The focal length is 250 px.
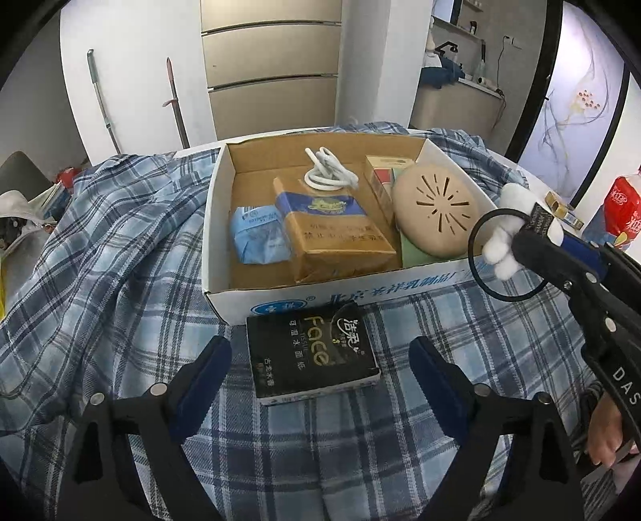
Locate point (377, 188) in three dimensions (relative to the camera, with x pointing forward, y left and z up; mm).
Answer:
(228, -56, 81)

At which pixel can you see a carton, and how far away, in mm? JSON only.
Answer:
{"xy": [332, 232], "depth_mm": 125}

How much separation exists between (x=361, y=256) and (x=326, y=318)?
39 mm

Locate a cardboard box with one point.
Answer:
(224, 224)

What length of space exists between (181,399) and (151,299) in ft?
0.42

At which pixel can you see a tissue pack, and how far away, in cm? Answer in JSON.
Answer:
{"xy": [258, 235], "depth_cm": 16.3}

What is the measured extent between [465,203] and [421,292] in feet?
0.28

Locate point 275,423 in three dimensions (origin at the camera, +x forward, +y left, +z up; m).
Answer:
(0.117, 0.025, -0.085)

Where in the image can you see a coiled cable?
(327, 172)

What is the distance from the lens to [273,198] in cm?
22.3

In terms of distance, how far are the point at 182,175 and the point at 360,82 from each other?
128.4cm

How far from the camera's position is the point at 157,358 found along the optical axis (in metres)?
0.13

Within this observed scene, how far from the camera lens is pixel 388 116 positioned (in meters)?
1.09

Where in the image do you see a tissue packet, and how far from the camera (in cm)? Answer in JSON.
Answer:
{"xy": [313, 354], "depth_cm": 11.9}

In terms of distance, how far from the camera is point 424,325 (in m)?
0.16

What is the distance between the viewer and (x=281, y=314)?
13.4cm

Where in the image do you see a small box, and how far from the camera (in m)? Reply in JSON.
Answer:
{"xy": [384, 172], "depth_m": 0.225}

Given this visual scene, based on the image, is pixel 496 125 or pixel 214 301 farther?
pixel 496 125

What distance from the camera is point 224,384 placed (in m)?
0.13

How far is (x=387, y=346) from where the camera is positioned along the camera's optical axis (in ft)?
0.48

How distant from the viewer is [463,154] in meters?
0.28

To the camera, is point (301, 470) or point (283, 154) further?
point (283, 154)
